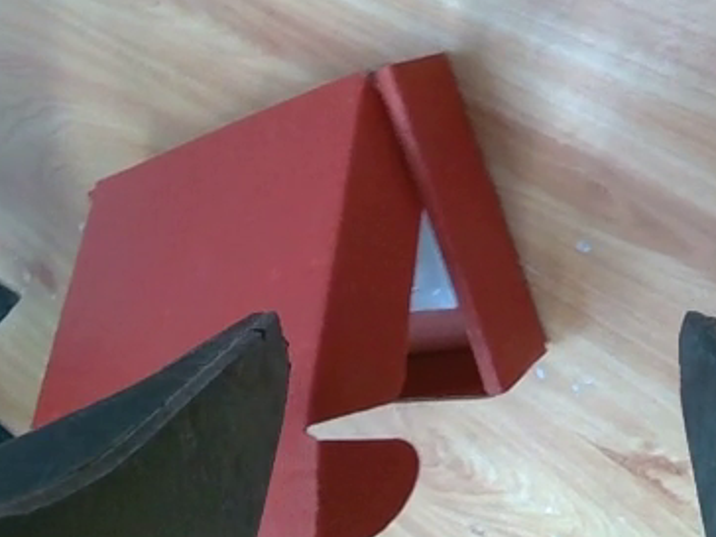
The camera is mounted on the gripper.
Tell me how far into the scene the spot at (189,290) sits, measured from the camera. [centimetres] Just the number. 21.3
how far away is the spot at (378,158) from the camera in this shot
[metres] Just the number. 0.189
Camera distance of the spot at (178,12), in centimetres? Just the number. 26.0
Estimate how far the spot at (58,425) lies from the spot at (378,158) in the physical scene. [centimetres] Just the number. 10.4
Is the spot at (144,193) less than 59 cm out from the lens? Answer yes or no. yes
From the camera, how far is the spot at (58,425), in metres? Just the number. 0.102
